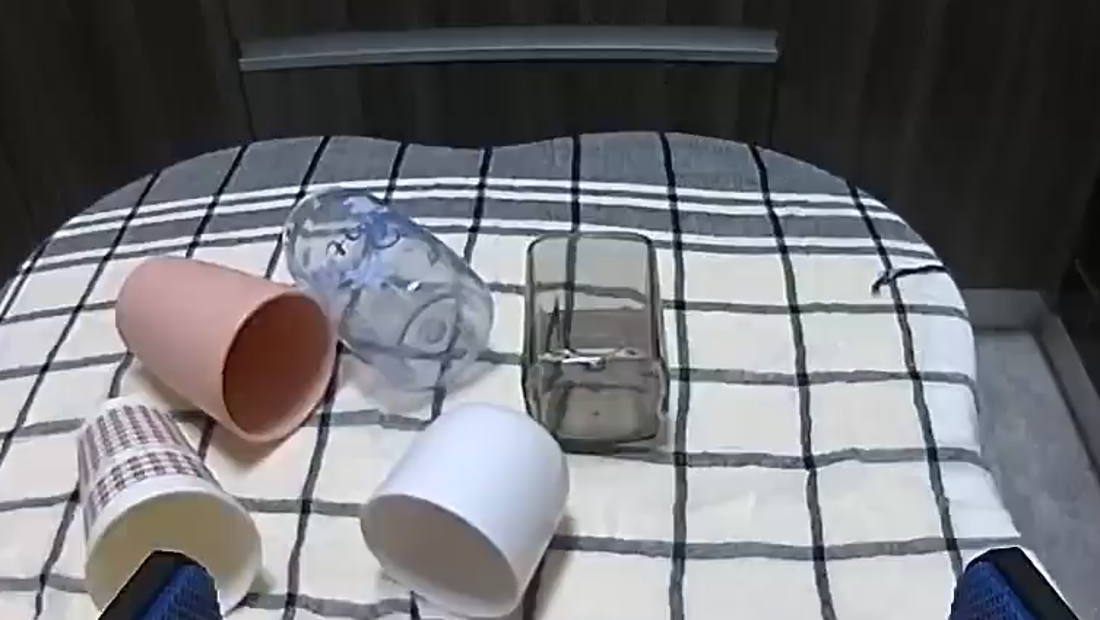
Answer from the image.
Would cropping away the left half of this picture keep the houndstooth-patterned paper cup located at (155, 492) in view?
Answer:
No.
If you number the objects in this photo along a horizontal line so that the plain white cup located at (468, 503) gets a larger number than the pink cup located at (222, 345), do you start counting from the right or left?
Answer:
Left.
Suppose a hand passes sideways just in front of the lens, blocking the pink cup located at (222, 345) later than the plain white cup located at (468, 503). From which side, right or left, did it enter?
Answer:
Right.
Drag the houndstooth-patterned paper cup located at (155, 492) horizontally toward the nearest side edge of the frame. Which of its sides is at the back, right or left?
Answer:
Right.
